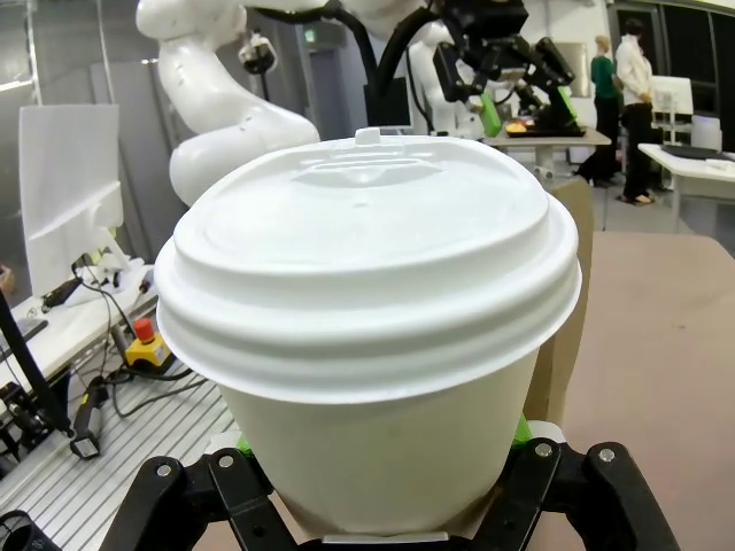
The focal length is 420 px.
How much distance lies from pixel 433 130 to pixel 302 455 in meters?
2.041

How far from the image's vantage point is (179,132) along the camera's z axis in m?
3.253

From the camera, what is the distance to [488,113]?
0.357m

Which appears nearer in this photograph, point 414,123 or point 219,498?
point 219,498

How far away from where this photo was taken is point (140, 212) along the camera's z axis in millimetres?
3053

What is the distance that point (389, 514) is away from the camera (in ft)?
0.283

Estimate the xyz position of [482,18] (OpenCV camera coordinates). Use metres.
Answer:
(0.112, -0.259, 0.337)

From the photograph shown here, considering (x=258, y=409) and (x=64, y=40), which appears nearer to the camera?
(x=258, y=409)

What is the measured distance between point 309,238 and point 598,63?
479.9 centimetres

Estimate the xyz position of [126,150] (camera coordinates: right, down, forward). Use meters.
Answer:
(-1.904, -1.068, 2.817)

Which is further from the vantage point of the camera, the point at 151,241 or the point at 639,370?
the point at 151,241

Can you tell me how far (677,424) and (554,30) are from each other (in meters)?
6.199

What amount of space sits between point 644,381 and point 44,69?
3.333 metres

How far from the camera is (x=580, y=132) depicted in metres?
1.675

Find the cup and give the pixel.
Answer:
(379, 343)

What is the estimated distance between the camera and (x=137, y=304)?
0.797 metres

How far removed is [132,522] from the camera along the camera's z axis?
7.0cm

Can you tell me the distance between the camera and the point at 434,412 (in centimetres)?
6.8
